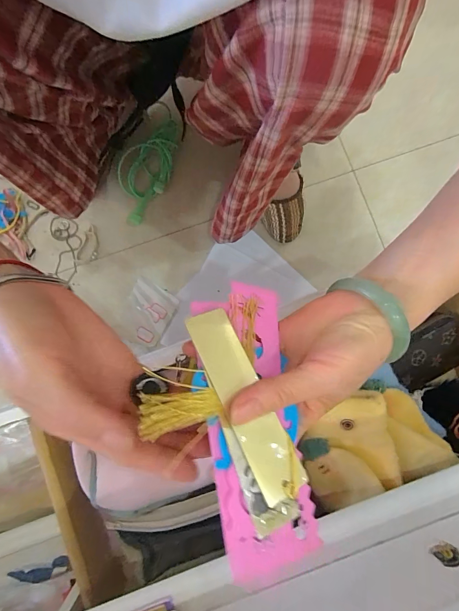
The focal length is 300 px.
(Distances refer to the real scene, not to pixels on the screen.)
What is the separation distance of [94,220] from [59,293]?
43.6 centimetres

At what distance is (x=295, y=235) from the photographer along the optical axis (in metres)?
0.57

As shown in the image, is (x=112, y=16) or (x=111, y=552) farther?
(x=111, y=552)

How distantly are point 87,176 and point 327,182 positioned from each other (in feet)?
1.44

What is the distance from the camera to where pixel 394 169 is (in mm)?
622

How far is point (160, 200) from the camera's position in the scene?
0.60 metres

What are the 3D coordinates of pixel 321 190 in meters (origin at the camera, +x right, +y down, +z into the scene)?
(0.179, -0.223, 0.609)

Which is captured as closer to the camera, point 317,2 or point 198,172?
point 317,2

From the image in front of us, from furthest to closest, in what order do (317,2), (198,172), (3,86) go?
(198,172)
(3,86)
(317,2)

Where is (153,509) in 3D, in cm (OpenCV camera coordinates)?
(-7.8, 20.6, 28.7)

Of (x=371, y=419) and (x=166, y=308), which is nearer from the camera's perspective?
(x=371, y=419)

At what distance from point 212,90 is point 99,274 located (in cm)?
40.5

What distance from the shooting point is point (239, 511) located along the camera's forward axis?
0.503 ft

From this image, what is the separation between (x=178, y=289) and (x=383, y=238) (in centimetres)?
40.0

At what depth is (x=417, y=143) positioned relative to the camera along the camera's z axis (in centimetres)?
62.1

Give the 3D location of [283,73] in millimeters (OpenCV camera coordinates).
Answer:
(32, -140, 194)

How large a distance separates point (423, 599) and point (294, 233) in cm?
50.1

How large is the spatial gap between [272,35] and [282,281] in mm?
403

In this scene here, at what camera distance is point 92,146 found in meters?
0.50

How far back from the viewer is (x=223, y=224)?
409mm

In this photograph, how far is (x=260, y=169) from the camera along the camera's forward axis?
0.28 m

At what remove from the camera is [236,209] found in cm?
36.0

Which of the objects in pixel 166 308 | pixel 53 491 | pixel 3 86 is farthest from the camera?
pixel 166 308
